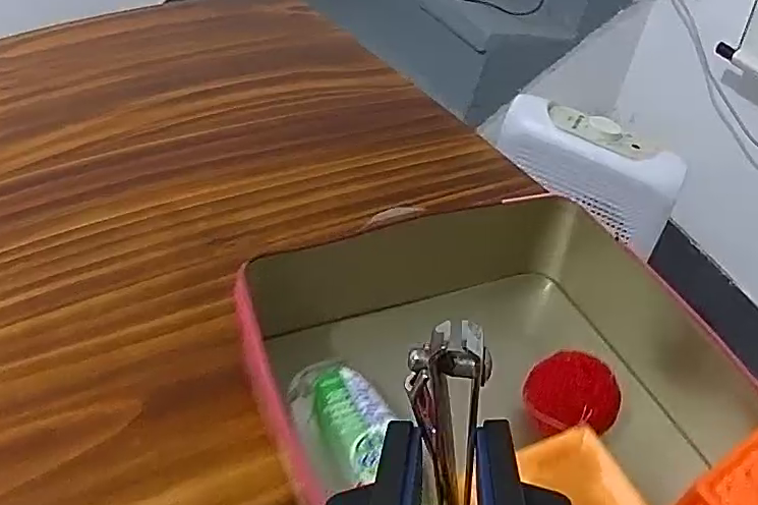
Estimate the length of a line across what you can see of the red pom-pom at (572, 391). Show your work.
True size ~ 4.1 cm
Edge pixels: (522, 391), (620, 391)
Size in the image = 620 - 522 = 98 px
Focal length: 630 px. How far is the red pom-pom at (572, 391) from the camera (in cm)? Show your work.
Depth = focal length * true size / size in the image = 630 * 4.1 / 98 = 26.4 cm
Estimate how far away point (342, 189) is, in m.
0.39
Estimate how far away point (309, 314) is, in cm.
28.6
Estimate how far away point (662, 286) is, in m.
0.28
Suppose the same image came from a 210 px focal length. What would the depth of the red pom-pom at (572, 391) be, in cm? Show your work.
Depth = focal length * true size / size in the image = 210 * 4.1 / 98 = 8.8 cm
